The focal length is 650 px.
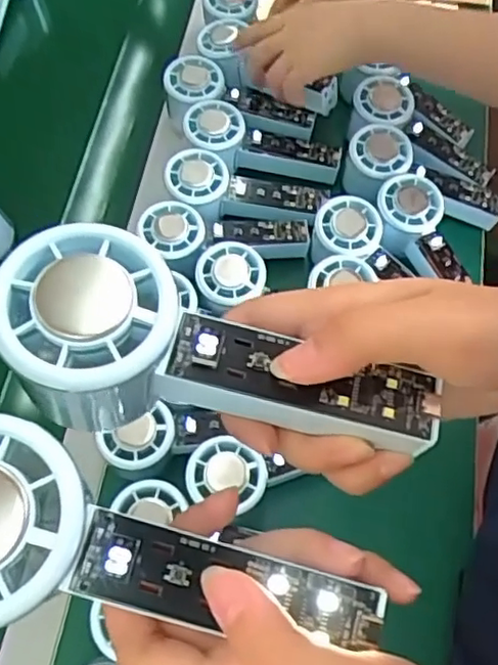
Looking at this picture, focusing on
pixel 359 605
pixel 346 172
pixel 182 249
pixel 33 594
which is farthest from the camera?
pixel 346 172

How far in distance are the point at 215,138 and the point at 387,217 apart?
17.2 centimetres

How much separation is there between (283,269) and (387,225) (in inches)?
3.95

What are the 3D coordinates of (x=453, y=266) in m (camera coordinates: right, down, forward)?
(0.176, -0.057, 0.554)

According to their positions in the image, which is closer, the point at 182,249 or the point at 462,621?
the point at 462,621

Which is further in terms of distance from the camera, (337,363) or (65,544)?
(337,363)

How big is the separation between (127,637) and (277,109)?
0.526 m

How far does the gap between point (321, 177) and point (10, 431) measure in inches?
18.98

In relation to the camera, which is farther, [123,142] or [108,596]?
[123,142]

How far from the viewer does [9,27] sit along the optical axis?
755 millimetres

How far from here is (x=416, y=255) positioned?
567 millimetres

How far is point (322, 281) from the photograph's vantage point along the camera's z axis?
0.537 m

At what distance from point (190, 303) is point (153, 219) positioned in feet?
0.268

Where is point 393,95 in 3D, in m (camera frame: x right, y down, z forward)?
(0.136, -0.223, 0.604)

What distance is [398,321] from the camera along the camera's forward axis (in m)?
0.206

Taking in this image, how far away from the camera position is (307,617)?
0.202 m

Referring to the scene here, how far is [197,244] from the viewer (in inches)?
21.97

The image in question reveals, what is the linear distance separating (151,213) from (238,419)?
13.87 inches

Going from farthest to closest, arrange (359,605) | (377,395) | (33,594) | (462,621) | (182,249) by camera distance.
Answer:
1. (182,249)
2. (462,621)
3. (377,395)
4. (359,605)
5. (33,594)

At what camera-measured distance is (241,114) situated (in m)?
0.610

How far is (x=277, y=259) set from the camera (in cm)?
59.2

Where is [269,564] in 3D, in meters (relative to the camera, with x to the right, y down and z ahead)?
(0.006, 0.072, 0.205)

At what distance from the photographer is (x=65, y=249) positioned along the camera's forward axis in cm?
21.8
